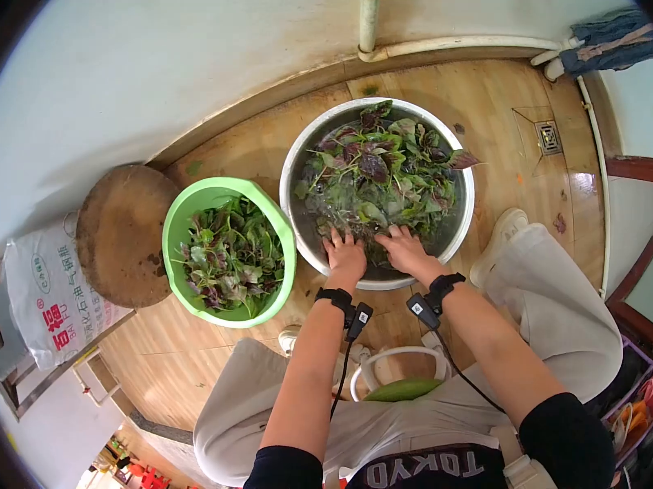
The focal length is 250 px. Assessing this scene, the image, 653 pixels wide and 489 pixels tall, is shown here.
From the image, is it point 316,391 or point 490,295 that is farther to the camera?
point 490,295

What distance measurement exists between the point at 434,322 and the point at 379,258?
0.680 feet

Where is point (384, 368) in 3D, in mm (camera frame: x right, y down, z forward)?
(169, 371, 675)

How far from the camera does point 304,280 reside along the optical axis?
0.646 metres

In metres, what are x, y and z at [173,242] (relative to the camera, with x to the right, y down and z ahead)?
(-0.375, -0.006, 0.536)

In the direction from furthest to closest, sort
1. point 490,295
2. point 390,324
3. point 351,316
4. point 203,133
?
point 390,324
point 203,133
point 490,295
point 351,316

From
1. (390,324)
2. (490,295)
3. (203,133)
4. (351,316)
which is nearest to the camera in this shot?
(351,316)

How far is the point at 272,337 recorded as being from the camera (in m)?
0.690

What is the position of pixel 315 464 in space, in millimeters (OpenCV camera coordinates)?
(-17, 243, 198)

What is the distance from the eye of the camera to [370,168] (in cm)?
46.1

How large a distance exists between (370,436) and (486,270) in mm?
441

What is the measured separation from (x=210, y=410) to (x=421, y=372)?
1.977ft

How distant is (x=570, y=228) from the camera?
0.478 m

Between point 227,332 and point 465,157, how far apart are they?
78.8 cm

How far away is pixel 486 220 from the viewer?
1.774 feet

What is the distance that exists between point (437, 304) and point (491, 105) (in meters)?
0.518

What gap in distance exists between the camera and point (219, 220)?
528 mm

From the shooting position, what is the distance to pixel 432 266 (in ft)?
1.391

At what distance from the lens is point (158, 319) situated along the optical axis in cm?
75.6

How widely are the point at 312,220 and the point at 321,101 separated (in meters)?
0.285

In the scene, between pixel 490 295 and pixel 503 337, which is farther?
pixel 490 295

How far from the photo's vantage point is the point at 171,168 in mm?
613

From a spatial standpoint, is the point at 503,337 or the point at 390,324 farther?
the point at 390,324
